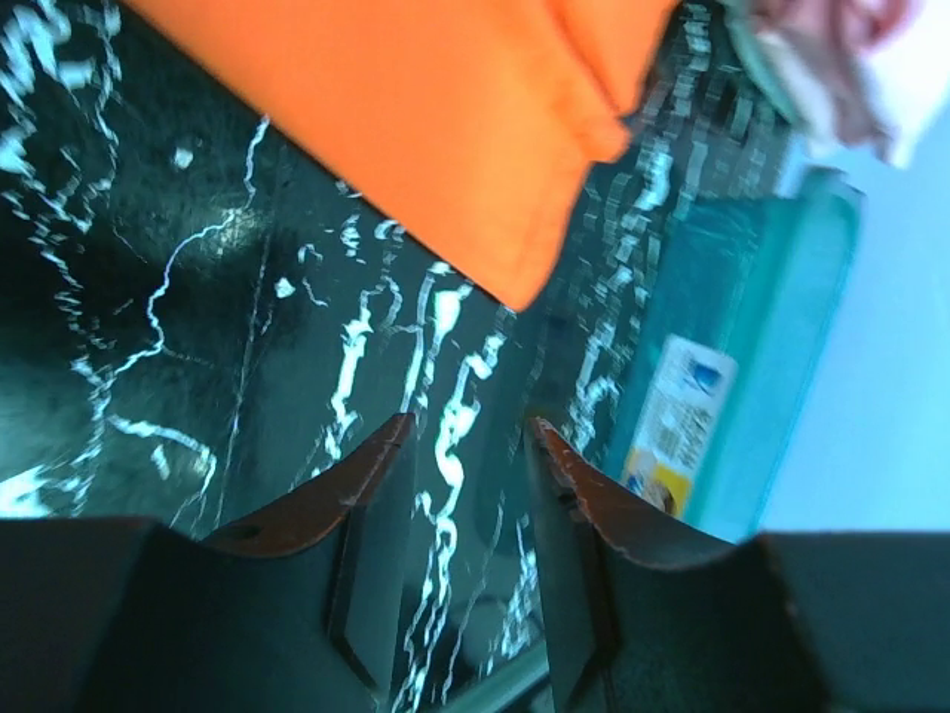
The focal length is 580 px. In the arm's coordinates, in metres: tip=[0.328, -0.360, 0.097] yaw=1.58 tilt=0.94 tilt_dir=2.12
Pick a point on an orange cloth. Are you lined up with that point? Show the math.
Orange cloth: pixel (469, 112)
Where the gripper would land if it went straight down: (290, 351)
Offset right in the picture: about 0.080 m
Offset up in the picture: about 0.074 m
Picture right, in the arm's axes = (cos(yaw), sin(yaw)) = (cos(1.58), sin(1.58)) = (-0.009, 1.000)
Picture up, in the arm's axes = (-sin(yaw), cos(yaw)) = (-1.000, -0.009)
Move = offset right * picture right + offset up * picture up = 0.080 * (-0.009, 1.000) + 0.074 * (-1.000, -0.009) = (-0.075, 0.079) m
Target = tip + move = (0.328, -0.360) + (-0.075, 0.079) = (0.253, -0.281) m
Distance to move = sqrt((-0.075)^2 + 0.079^2) = 0.109 m
Lined up (within 0.02 m)? 0.109 >= 0.02, so no
